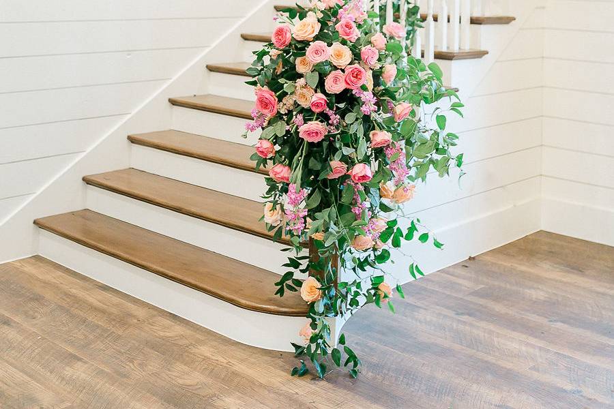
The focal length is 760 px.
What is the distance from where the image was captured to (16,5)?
3432 millimetres

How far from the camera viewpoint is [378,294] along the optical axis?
255 centimetres

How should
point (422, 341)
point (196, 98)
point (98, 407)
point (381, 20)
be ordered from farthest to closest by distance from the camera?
point (196, 98), point (381, 20), point (422, 341), point (98, 407)

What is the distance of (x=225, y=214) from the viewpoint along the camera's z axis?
125 inches

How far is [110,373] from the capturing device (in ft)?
8.39

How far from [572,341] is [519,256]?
0.96m

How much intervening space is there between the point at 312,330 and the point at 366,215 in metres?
0.45

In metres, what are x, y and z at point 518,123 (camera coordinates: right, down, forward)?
(1.08, -0.41, 3.90)

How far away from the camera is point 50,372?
101 inches

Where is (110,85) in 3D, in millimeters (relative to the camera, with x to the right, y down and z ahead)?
(-997, -603, 3865)

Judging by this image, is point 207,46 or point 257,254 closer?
point 257,254

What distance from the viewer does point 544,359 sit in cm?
266

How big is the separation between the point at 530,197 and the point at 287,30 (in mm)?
2220

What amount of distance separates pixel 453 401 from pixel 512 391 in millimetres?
211

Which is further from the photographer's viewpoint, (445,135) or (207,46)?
(207,46)

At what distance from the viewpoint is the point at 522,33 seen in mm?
3814

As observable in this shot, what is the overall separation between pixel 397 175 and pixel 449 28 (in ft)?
3.99

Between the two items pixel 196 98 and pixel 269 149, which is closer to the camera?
pixel 269 149

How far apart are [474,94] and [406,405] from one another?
5.64 ft

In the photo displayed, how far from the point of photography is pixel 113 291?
129 inches

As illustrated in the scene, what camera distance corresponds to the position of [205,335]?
2863 millimetres

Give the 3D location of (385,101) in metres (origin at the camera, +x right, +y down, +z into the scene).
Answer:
(0.25, -0.32, 2.41)

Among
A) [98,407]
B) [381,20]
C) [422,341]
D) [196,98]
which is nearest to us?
[98,407]
